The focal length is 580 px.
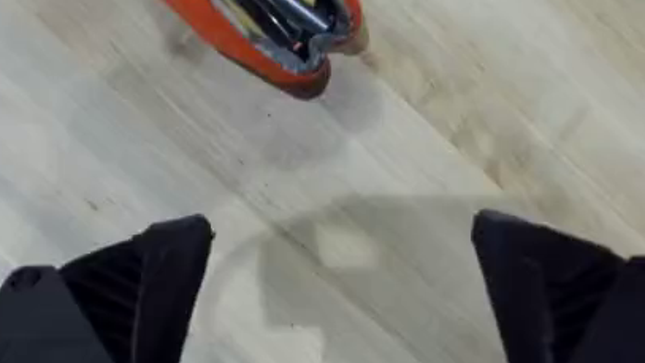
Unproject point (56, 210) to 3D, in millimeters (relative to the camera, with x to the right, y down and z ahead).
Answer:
(-193, 21, 427)

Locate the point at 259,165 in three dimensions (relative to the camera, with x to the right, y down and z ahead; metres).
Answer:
(-0.046, -0.012, 0.427)

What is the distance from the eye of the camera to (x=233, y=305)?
0.426m

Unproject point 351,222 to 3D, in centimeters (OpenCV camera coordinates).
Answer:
(2.1, 3.0, 42.7)

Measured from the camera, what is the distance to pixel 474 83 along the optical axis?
42.7cm

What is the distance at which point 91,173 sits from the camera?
0.427 meters

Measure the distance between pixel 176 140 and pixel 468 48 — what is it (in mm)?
225

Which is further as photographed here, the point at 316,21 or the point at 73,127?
the point at 73,127

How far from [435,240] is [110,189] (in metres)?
0.241

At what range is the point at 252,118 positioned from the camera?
16.82 inches

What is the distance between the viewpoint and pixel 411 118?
42.7 cm

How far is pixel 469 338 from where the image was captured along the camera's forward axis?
42.6 centimetres

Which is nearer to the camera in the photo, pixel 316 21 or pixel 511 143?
pixel 316 21

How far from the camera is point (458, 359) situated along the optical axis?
1.398 feet

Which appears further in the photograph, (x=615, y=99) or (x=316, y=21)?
(x=615, y=99)

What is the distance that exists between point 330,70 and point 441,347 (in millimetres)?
221

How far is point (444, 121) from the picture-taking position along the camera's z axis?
0.427 m

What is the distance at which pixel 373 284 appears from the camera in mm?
427

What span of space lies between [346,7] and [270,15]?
0.206 ft

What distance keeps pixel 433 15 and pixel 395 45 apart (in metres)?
0.036

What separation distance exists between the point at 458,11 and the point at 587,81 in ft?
0.358
